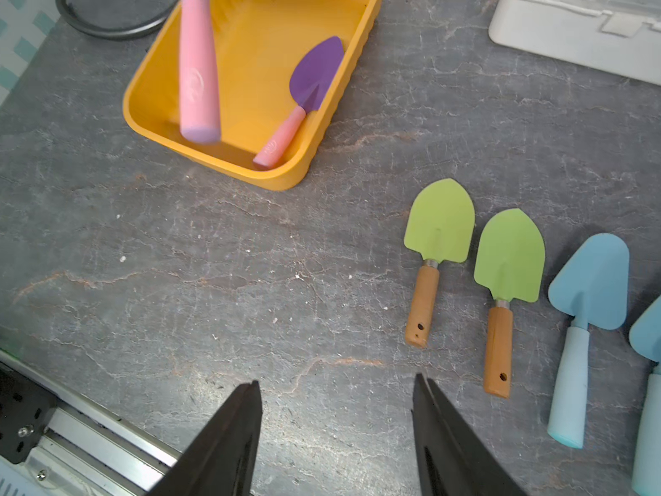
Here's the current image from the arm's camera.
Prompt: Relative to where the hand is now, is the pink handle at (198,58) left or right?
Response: Left

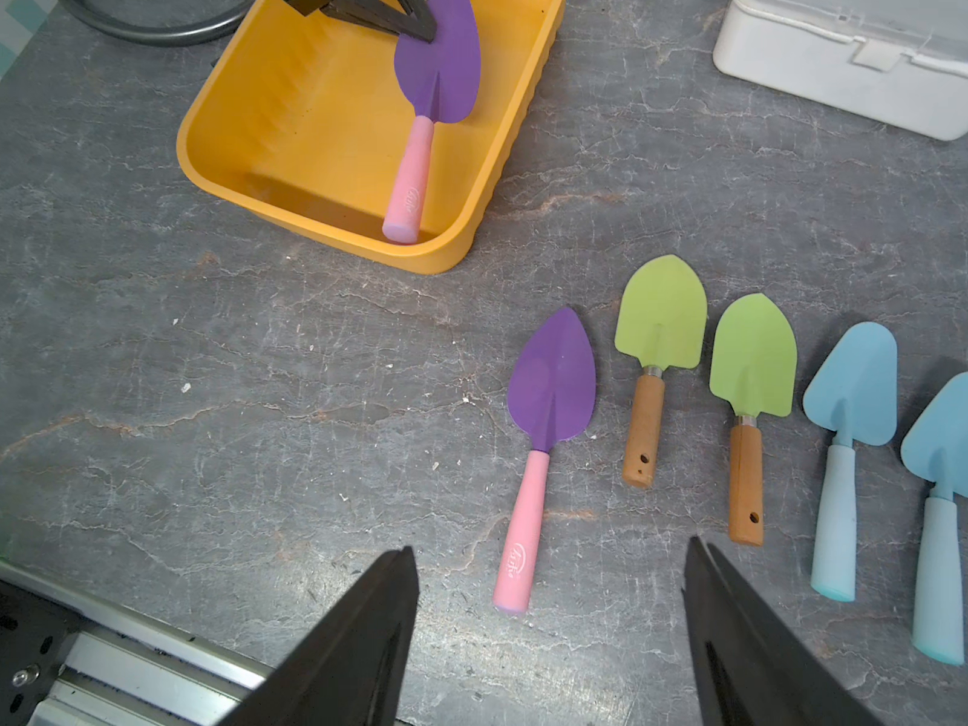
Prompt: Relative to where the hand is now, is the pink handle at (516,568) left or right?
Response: Left

